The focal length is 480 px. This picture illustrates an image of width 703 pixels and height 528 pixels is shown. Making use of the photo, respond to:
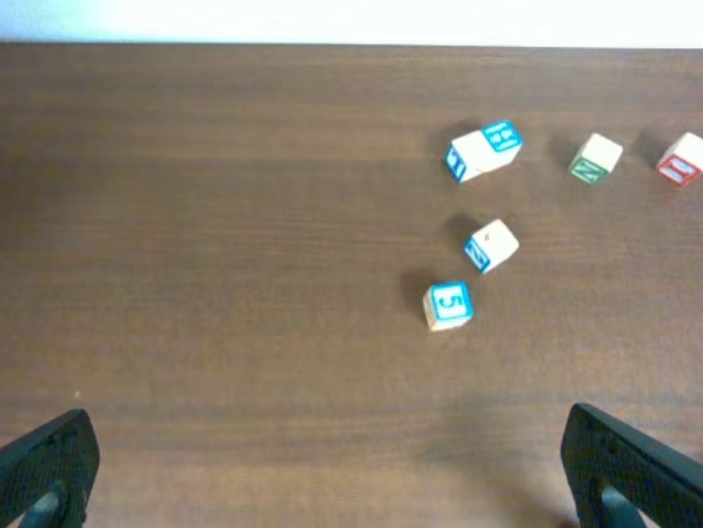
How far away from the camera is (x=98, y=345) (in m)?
0.396

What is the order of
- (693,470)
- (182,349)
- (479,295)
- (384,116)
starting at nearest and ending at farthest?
(693,470) → (182,349) → (479,295) → (384,116)

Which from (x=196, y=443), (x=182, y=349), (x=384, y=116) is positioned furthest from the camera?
(x=384, y=116)

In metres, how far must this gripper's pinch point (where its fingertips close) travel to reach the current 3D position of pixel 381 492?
0.308

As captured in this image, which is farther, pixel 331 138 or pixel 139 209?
pixel 331 138

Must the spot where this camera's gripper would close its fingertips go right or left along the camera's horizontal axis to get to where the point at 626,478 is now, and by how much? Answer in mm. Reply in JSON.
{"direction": "right", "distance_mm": 49}

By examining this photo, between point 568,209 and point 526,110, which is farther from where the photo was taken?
point 526,110

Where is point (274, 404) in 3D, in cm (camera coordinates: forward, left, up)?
(38.7, 6.3, -11.4)

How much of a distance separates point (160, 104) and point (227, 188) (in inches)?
4.96

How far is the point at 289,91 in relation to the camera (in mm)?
499

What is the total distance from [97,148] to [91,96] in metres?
0.068

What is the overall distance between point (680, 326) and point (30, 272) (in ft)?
1.911

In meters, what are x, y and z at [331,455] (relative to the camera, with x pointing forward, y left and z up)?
(0.375, 0.016, -0.151)

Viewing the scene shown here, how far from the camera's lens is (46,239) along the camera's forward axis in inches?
16.88

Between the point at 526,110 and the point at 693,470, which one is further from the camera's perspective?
the point at 526,110

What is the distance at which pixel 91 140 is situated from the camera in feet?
1.538

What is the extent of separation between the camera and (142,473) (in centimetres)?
36.3

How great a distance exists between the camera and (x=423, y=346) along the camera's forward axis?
1.343ft

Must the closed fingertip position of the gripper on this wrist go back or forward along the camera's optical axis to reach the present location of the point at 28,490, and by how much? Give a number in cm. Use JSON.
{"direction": "back", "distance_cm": 2.3}

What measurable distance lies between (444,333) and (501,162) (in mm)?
179

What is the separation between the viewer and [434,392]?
396mm

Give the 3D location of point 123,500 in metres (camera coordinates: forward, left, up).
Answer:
(0.356, 0.175, -0.182)

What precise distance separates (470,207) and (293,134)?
0.624 ft

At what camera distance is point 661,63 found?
1.746 ft

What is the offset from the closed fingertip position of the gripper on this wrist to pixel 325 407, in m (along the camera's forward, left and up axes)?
(0.293, 0.017, -0.083)

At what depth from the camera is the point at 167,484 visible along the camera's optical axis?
1.186ft

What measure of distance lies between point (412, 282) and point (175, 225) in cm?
22.6
